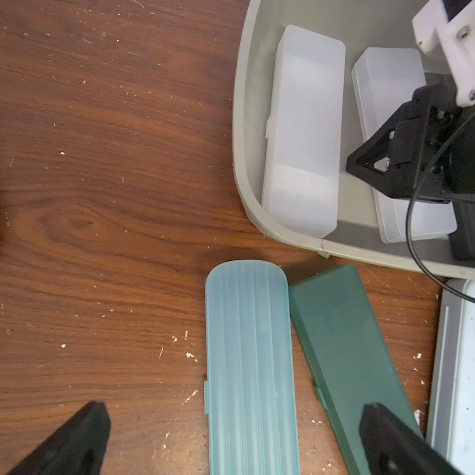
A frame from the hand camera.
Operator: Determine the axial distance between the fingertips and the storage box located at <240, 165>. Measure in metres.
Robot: Around 0.151 m forward.
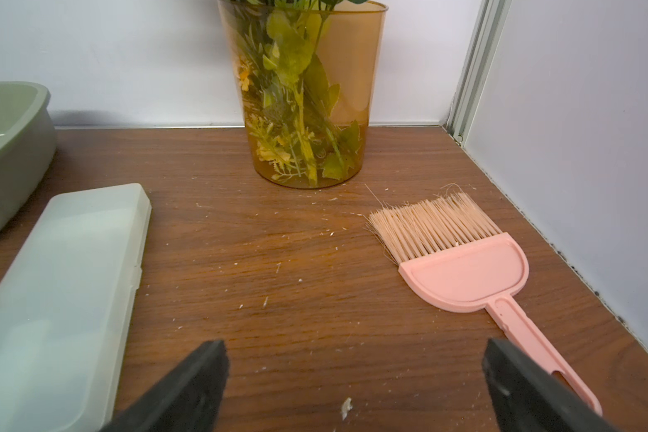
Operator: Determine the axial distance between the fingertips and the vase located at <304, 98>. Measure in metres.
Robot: Around 0.222 m forward.
